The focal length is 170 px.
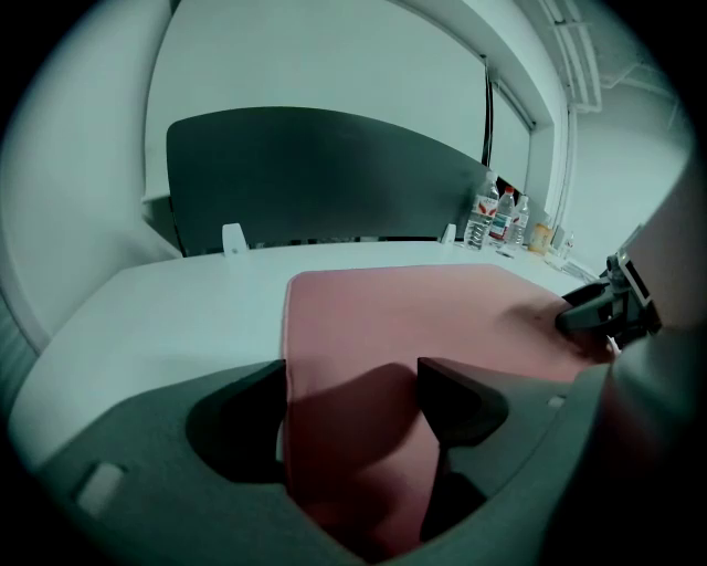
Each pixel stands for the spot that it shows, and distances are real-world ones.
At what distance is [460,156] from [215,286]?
574 mm

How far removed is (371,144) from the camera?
0.261 meters

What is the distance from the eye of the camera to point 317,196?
0.284 meters

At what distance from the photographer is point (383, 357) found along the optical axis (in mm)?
125

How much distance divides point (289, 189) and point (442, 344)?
0.317m

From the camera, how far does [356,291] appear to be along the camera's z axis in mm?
203

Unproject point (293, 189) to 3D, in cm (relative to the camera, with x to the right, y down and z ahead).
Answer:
(-10.7, -16.0, 26.3)

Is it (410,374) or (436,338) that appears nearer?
(410,374)

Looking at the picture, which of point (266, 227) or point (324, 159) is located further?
point (266, 227)

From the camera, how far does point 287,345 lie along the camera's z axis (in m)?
0.127

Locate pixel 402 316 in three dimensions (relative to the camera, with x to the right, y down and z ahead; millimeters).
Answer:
(50, 38, 169)

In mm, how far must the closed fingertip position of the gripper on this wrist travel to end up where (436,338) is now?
77

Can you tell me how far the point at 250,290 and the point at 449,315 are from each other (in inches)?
9.39

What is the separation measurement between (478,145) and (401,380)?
99.0 centimetres

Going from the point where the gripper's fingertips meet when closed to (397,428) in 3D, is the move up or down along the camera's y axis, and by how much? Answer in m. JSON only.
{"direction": "down", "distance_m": 0.035}

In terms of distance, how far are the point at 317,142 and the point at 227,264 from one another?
0.845ft

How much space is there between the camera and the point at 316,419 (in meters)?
0.082

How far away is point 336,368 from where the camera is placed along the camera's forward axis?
0.372ft

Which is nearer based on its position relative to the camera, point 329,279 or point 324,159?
point 329,279

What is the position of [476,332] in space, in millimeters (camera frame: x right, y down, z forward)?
(130, 55, 150)

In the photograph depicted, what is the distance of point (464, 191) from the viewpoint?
15.18 inches

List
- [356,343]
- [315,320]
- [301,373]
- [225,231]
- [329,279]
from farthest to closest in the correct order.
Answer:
[225,231] → [329,279] → [315,320] → [356,343] → [301,373]

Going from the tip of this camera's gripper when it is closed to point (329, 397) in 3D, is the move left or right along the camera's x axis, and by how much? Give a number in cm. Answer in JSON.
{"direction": "left", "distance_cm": 2.4}

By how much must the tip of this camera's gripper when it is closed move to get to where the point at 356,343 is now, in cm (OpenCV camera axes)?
(-0.6, 0.0, 2.6)

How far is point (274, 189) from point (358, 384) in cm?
30.6

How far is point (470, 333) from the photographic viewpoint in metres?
0.149

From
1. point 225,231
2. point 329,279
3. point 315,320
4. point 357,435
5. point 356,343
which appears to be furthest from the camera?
point 225,231
